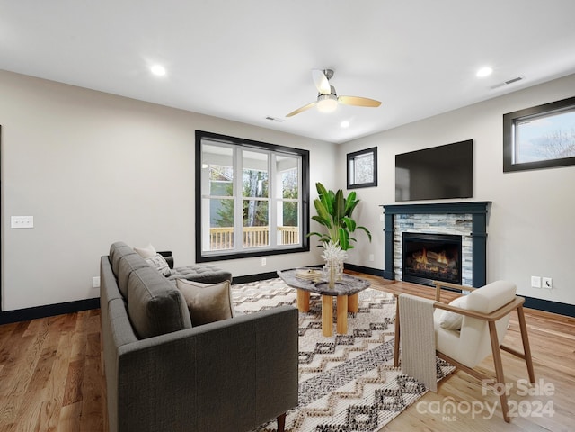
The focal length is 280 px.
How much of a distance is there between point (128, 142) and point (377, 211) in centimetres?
421

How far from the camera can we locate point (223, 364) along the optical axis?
3.75 feet

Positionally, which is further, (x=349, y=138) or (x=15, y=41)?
(x=349, y=138)

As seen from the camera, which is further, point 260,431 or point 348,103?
point 348,103

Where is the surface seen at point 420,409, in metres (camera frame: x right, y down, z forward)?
(0.79, 1.16, 1.66)

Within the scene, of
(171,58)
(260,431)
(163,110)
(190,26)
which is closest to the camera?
(260,431)

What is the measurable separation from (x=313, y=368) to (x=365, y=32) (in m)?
2.76

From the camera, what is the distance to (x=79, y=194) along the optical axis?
3.36 metres

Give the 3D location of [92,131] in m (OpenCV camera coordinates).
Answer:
(-2.42, -1.04, 3.45)

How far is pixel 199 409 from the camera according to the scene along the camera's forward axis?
108 cm

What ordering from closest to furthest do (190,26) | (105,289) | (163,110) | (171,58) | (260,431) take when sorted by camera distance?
(260,431) < (105,289) < (190,26) < (171,58) < (163,110)

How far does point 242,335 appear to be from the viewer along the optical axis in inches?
47.3

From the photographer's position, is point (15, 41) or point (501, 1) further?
point (15, 41)

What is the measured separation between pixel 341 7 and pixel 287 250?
12.8ft

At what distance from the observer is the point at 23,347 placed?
244 centimetres

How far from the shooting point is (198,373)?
1.08 m

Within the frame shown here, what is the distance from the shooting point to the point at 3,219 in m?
2.97

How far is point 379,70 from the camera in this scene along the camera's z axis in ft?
9.75

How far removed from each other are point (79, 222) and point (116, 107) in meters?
1.53

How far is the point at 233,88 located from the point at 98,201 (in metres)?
2.19

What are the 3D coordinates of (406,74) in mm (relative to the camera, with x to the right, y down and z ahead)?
(1312, -1559, 3057)

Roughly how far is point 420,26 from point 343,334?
9.07ft

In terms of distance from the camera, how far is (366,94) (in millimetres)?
3582
